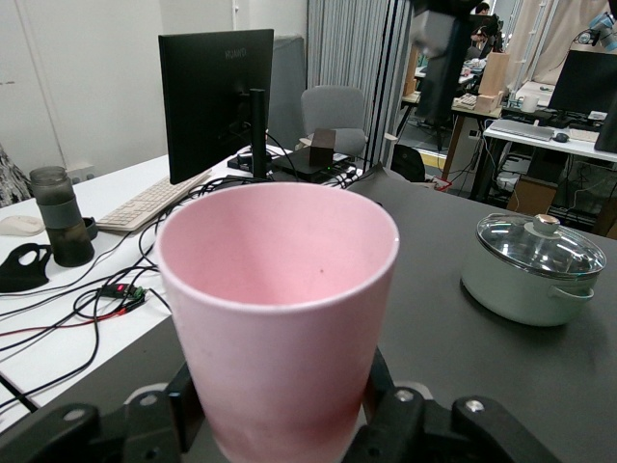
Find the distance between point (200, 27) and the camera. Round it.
about 223 centimetres
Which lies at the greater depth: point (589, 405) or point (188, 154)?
point (188, 154)
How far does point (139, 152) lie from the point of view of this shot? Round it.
about 248 centimetres
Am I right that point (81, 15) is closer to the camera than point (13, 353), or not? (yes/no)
no
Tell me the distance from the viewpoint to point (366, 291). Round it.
about 9 centimetres
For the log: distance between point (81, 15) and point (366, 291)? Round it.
about 253 centimetres
